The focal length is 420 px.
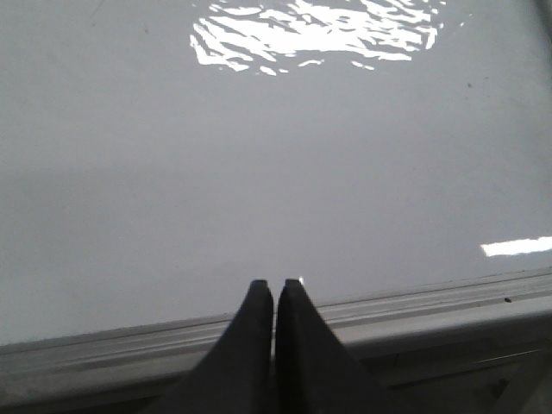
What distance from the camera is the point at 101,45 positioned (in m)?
0.16

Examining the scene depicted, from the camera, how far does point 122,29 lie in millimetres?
165

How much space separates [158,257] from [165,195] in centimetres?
2.3

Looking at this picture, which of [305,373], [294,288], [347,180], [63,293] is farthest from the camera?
[347,180]

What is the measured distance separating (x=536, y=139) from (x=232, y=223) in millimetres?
144

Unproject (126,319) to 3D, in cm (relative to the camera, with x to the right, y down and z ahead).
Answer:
(-5.3, 4.6, 15.1)

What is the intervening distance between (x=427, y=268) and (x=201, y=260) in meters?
0.09

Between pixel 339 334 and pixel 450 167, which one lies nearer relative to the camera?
pixel 339 334

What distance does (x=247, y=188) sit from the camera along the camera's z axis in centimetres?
16.7

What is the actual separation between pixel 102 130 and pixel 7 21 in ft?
0.17

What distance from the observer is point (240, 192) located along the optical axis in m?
0.17

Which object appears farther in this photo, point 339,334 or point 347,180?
point 347,180

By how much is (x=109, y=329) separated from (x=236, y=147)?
0.08 meters

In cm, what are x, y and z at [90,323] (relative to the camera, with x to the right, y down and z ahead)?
(-6.4, 4.6, 14.8)

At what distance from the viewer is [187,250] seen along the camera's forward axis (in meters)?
0.16

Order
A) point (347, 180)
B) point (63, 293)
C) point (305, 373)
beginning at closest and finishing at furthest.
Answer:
1. point (305, 373)
2. point (63, 293)
3. point (347, 180)

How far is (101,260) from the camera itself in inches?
5.99

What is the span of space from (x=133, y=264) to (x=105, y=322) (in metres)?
0.02

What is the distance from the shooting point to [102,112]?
160 millimetres

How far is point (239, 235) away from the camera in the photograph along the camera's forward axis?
0.16 meters

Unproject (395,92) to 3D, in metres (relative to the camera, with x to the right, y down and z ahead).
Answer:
(0.052, -0.042, 0.186)

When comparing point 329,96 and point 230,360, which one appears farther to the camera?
point 329,96

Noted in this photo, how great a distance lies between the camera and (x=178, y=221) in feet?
0.52
